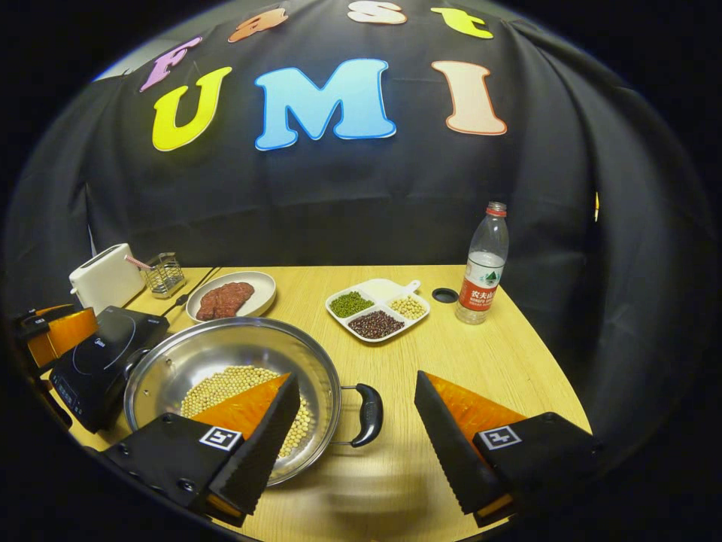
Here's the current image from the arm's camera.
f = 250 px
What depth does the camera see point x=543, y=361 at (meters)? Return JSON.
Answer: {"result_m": 0.270}
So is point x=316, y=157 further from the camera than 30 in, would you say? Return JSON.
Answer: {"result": false}
